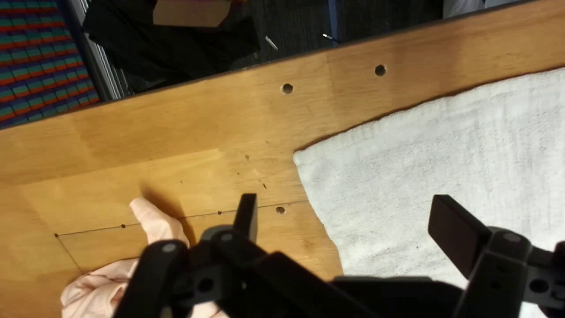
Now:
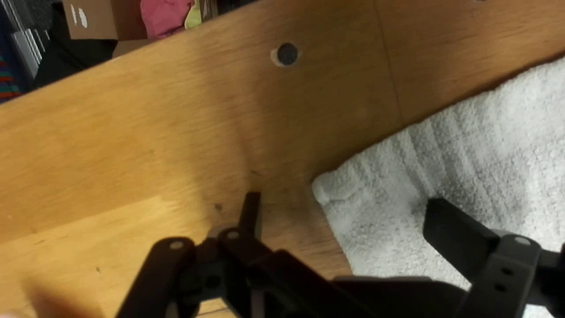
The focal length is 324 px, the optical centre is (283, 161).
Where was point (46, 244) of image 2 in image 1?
[156, 166]
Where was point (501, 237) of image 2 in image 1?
on the gripper
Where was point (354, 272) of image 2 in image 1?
[312, 197]
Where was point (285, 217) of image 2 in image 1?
[280, 166]
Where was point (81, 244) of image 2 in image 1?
[174, 168]
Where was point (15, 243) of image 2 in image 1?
[139, 164]
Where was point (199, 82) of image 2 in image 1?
[244, 96]
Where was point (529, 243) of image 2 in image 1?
on the gripper
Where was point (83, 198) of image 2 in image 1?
[178, 145]
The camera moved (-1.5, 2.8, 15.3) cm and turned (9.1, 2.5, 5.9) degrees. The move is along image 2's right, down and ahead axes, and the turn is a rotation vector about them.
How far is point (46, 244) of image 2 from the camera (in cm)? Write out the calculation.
Same point in image 1: (156, 166)
Lens distortion: small
Without the rotation = (156, 166) rotated by (-9.1, -2.5, -5.9) degrees = (141, 233)
Parallax in x = 141 − 46 = 95 px
Pixels from centre = 141 − 283 = -142 px
Depth = (focal length × move right − pixels from centre × move ahead) / parallax = (324 × (-1.5) − (-142) × 15.3) / 95 = (-486 − (-2172.6)) / 95 = 1686.6 / 95 = 17.8 cm
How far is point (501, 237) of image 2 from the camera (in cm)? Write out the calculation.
Same point in image 1: it moves with the camera, so can't triangulate
Depth by eye ≈ 11.6 cm
